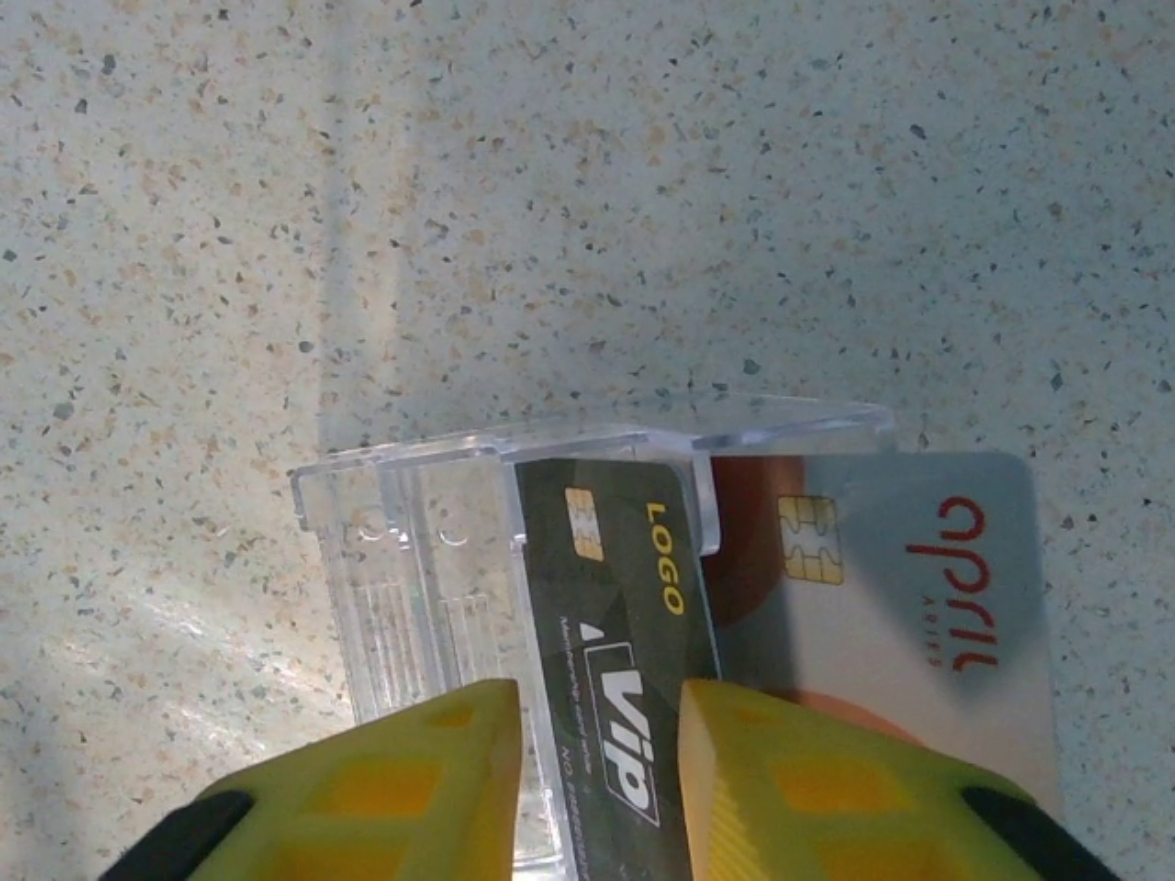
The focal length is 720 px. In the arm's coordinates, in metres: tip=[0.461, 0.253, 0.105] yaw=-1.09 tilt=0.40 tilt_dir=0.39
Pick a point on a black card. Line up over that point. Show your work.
Black card: at (615, 608)
Spot straight below the gripper: (595, 666)
Error right in the image ≈ 0.003 m
Error up in the image ≈ 0.010 m
Image right, in the arm's axes = (cos(yaw), sin(yaw)) = (cos(-1.09), sin(-1.09)) = (0.462, -0.887)
Image up, in the arm's axes = (-sin(yaw), cos(yaw)) = (0.887, 0.462)
Move = error right × image right + error up × image up = 0.003 × (0.462, -0.887) + 0.010 × (0.887, 0.462) = (0.010, 0.002) m
Goal = tip + move = (0.461, 0.253) + (0.010, 0.002) = (0.471, 0.255) m
Distance to move = √(0.010² + 0.002²) = 0.010 m
Lined up already (within 0.02 m)? 0.010 < 0.02, so yes
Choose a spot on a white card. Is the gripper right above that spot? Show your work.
White card: at (882, 608)
Spot straight below the gripper: (595, 666)
Error right in the image ≈ 0.031 m
Error up in the image ≈ 0.016 m
Image right, in the arm's axes = (cos(yaw), sin(yaw)) = (cos(-1.09), sin(-1.09)) = (0.462, -0.887)
Image up, in the arm's axes = (-sin(yaw), cos(yaw)) = (0.887, 0.462)
Move = error right × image right + error up × image up = 0.031 × (0.462, -0.887) + 0.016 × (0.887, 0.462) = (0.029, -0.020) m
Goal = tip + move = (0.461, 0.253) + (0.029, -0.020) = (0.490, 0.233) m
Distance to move = √(0.029² + (-0.020)²) = 0.035 m
Lined up (within 0.02 m)? 0.035 ≥ 0.02, so no
